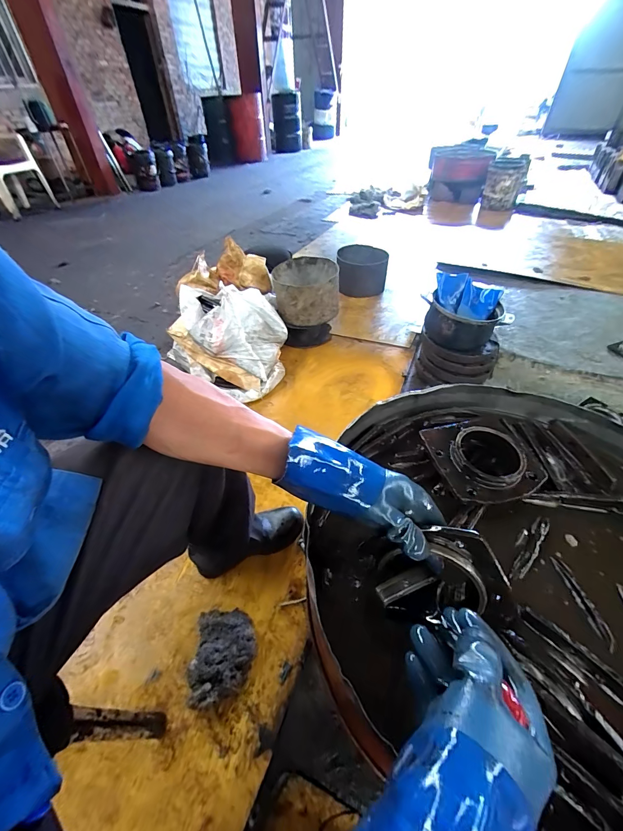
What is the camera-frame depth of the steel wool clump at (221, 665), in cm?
68.4
